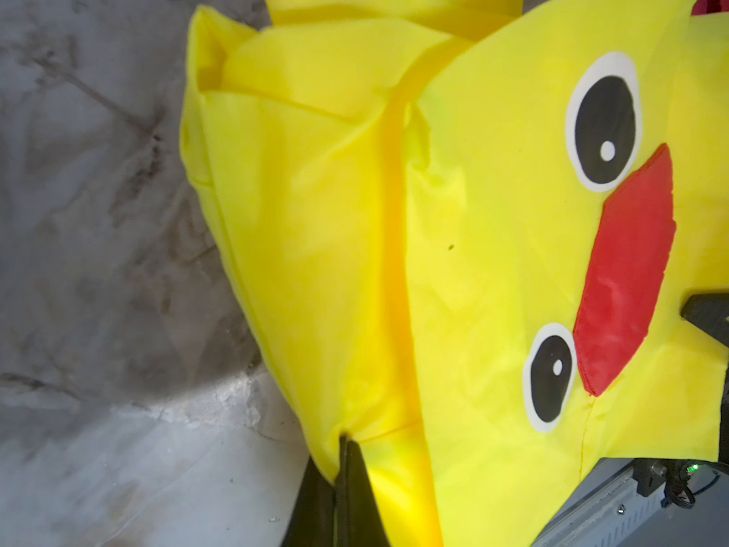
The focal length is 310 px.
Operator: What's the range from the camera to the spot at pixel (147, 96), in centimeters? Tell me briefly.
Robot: The depth of the spot at pixel (147, 96) is 9.6cm.
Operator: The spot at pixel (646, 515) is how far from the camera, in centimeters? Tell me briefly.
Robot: Looking through the camera, the spot at pixel (646, 515) is about 34.4cm away.
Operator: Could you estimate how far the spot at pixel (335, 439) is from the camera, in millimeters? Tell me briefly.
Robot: The spot at pixel (335, 439) sits 85mm from the camera.
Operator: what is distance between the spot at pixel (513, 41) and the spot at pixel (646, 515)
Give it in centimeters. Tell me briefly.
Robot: The distance separating the spot at pixel (513, 41) and the spot at pixel (646, 515) is roughly 46.0cm.
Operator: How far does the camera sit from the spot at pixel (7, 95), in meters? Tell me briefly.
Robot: The distance between the lens and the spot at pixel (7, 95) is 0.080m.
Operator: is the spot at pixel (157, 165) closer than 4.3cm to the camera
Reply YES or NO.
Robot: NO.
